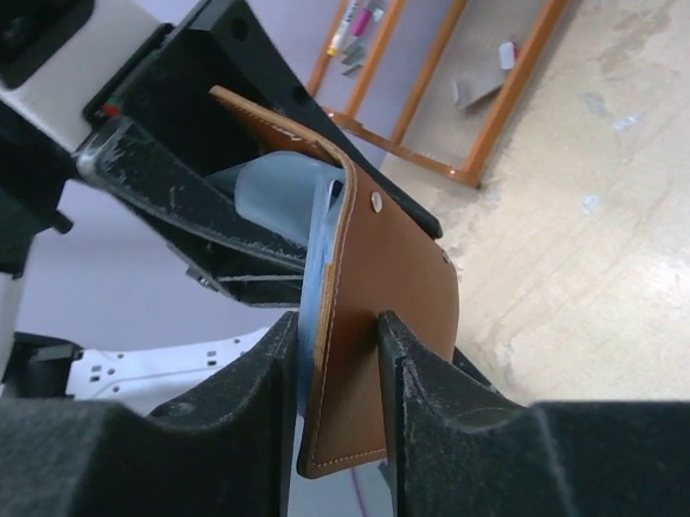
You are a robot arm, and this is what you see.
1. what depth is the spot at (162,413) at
7cm.
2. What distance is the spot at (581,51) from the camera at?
44cm.
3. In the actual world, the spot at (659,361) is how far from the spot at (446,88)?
40cm.
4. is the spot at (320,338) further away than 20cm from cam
No.
